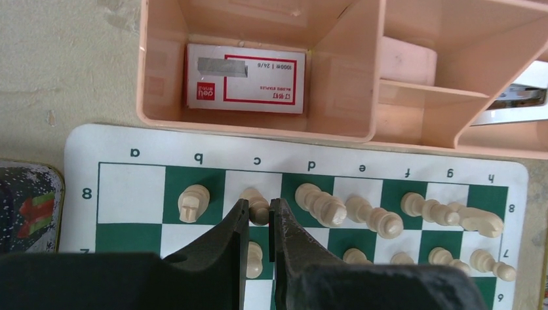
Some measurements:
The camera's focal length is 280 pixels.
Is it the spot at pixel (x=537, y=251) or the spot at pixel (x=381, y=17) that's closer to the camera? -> spot at pixel (x=381, y=17)
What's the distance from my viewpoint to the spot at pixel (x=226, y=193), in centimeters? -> 18.3
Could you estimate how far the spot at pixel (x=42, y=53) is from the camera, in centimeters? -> 16.3
